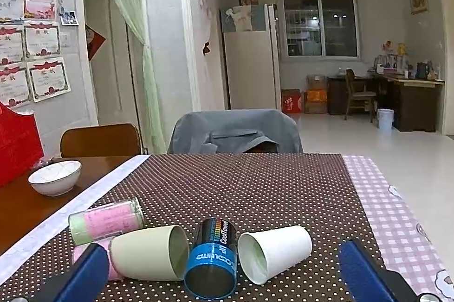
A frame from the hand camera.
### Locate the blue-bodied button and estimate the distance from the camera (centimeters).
Not visible.

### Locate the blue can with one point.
(211, 265)

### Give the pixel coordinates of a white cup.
(274, 253)

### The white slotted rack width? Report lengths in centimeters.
Not in this picture.

